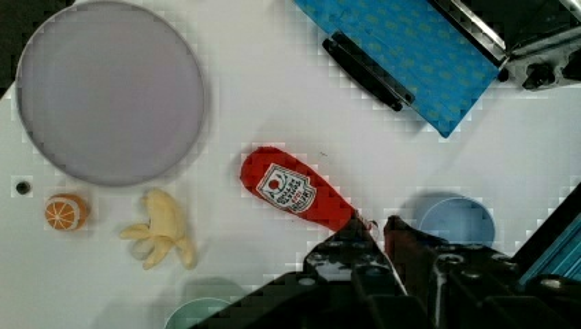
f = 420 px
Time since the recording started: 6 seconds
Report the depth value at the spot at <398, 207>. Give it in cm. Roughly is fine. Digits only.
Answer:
53
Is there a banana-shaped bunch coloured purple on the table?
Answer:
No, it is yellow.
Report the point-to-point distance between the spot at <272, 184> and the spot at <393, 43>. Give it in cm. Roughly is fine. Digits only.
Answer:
22
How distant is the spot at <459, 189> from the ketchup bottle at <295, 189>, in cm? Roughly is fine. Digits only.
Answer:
21
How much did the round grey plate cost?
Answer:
The photo can't show what the plate cost.
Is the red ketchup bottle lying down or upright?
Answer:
Lying
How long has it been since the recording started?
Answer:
6 seconds
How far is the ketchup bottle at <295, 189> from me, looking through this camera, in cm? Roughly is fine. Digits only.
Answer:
49
